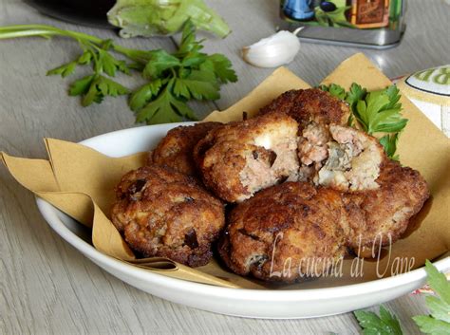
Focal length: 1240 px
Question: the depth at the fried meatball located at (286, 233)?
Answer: 578 mm

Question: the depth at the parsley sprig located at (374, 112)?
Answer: 678 mm

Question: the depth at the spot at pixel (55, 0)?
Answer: 984 mm

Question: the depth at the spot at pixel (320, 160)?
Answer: 612 mm

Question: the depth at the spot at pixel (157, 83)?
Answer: 830 mm

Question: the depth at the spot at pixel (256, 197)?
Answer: 599 mm

